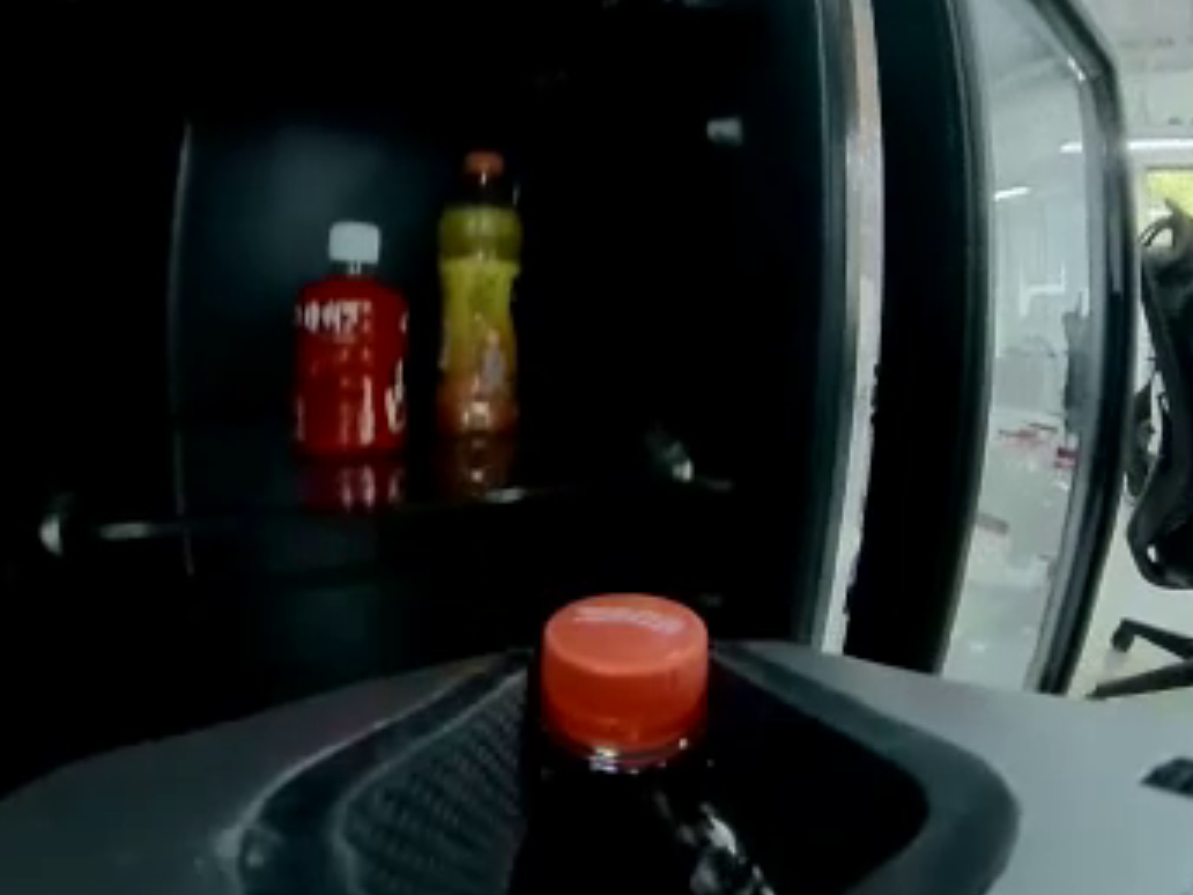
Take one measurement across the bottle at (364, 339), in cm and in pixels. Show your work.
Real span: about 6.5 cm
Endpoints: (296, 339), (407, 339)
Span in the image = 407 - 296 = 111 px
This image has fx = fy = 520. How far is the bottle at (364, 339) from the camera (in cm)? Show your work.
Depth = focal length * real span / span in the image = 520 * 6.5 / 111 = 30.5 cm
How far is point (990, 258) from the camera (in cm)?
18.9
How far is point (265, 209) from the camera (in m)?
0.35
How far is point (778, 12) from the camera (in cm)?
23.4
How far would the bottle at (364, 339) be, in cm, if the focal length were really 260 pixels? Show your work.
Depth = focal length * real span / span in the image = 260 * 6.5 / 111 = 15.2 cm
